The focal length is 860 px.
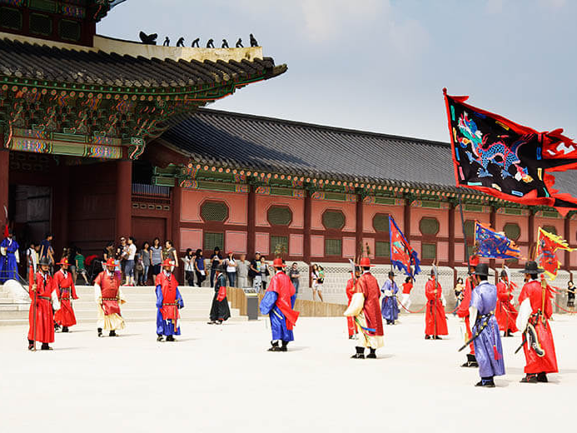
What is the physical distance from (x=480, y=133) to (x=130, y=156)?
1401 centimetres

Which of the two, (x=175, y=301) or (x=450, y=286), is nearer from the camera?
(x=175, y=301)

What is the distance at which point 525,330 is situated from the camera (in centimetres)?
1102

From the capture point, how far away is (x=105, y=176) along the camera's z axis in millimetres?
25331

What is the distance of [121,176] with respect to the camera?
24.3 metres

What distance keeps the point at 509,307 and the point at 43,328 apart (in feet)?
33.5

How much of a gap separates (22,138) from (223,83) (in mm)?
5545

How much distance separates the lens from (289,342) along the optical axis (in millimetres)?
16266

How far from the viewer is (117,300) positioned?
17.4 m

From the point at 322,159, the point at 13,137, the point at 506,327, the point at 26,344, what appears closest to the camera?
the point at 26,344

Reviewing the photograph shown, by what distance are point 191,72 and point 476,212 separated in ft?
47.1

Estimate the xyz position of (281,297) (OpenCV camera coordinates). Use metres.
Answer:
(-0.11, 1.40, 14.79)

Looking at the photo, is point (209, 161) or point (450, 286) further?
point (450, 286)

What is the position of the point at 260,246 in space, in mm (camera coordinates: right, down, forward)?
(-930, 999, 28256)

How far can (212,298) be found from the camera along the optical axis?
23.3 meters

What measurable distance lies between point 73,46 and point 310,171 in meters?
8.19

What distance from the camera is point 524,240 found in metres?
34.8

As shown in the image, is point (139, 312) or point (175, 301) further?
point (139, 312)

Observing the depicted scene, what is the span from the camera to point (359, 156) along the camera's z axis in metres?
32.7

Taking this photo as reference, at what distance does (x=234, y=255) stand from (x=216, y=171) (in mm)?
2836

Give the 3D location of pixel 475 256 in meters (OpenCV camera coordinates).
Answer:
(2.84, 0.60, 13.06)

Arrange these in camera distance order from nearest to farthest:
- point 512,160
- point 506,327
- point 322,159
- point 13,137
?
point 512,160, point 506,327, point 13,137, point 322,159

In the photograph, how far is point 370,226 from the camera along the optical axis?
101ft
